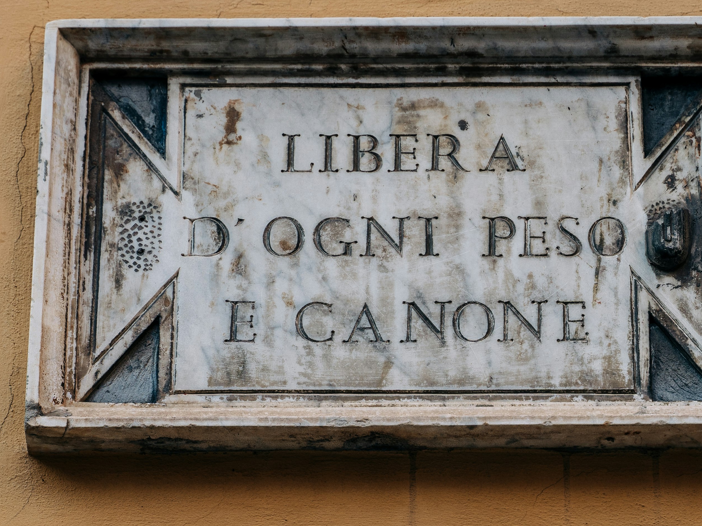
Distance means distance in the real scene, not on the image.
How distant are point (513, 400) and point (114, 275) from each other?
35.7 inches

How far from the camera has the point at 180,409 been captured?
10.0 feet

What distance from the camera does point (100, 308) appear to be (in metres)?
3.17

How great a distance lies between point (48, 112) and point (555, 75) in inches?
44.4

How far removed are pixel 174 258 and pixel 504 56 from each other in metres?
0.87

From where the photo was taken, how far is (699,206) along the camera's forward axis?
3184 millimetres

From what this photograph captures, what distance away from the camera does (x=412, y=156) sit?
10.7ft

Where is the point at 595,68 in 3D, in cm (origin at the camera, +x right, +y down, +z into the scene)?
(55, -44, 328)

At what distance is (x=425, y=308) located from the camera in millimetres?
3141

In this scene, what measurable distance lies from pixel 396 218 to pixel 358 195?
100mm

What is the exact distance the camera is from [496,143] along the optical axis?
326 cm

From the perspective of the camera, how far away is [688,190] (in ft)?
10.5

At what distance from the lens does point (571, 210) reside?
3.20 m

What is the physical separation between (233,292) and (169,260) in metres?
0.16

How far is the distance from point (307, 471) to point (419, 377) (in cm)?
31

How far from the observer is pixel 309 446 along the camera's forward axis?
304 centimetres

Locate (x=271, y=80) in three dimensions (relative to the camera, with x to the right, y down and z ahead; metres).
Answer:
(-0.18, -0.41, 3.31)

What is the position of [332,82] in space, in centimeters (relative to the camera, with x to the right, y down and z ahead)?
(-4, -41, 331)
